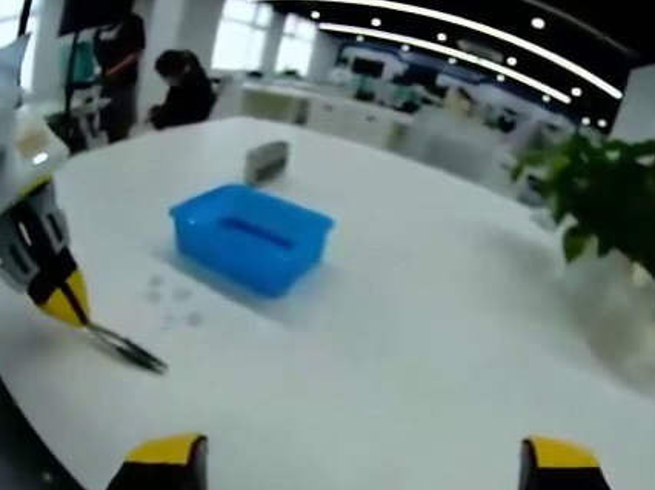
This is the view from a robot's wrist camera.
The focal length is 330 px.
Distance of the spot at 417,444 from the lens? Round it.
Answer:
21 cm.
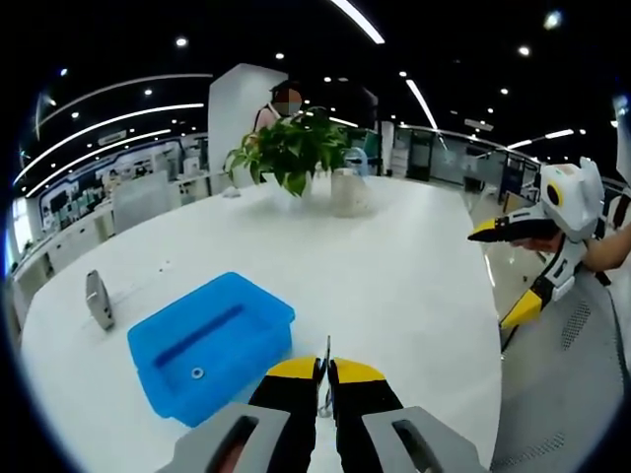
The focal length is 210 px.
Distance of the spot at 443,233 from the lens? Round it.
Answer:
53 cm.
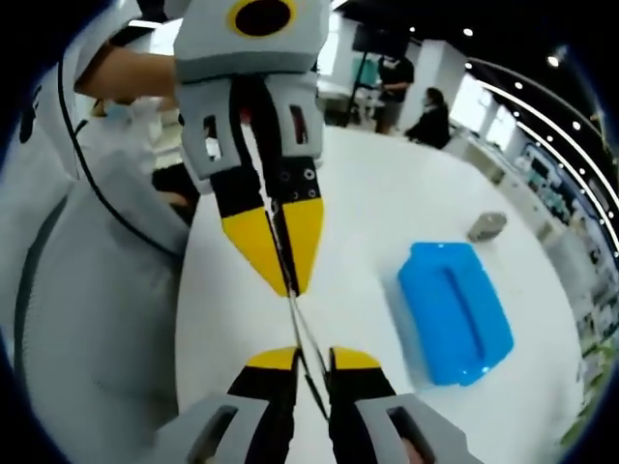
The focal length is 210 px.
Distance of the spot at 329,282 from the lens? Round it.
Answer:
23 cm.
